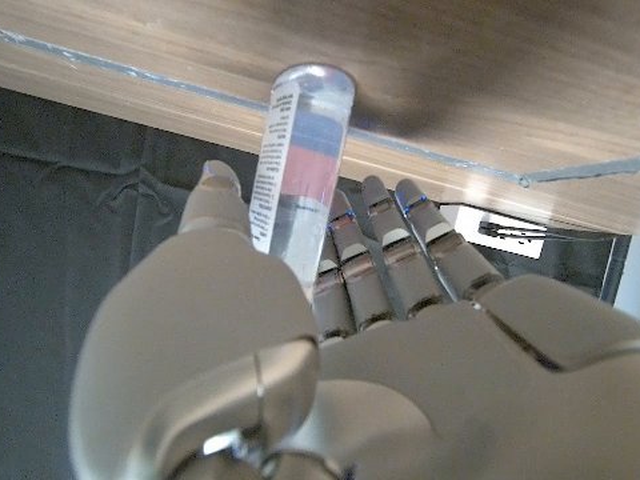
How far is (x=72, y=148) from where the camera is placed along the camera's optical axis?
0.47m

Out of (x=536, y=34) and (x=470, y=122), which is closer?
(x=536, y=34)

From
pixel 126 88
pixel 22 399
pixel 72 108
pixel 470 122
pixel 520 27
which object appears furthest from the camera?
pixel 22 399

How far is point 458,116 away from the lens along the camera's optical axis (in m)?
0.13

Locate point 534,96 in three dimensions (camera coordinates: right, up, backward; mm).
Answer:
(73, 45, -98)

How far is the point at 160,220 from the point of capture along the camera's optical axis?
0.48 m

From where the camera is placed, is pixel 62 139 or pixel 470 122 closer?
pixel 470 122

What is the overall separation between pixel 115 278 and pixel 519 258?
65.5cm

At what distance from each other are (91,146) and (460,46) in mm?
544

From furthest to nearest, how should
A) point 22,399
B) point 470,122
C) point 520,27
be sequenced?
point 22,399 > point 470,122 > point 520,27

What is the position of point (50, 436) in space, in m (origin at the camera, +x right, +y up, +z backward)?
(-0.453, -0.306, -0.524)

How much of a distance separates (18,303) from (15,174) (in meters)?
0.18

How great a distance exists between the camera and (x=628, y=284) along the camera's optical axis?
1.21 m

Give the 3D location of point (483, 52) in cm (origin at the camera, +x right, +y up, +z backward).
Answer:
(4.7, 4.9, -8.3)

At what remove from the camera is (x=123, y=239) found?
481mm

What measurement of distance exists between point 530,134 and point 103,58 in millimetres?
237

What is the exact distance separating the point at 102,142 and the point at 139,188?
0.259ft

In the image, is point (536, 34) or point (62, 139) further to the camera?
point (62, 139)

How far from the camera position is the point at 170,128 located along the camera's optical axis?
43.0 centimetres

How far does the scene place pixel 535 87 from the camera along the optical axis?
93 millimetres

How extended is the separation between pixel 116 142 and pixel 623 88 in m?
0.55

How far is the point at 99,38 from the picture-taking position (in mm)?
157

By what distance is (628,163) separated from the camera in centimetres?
12.8
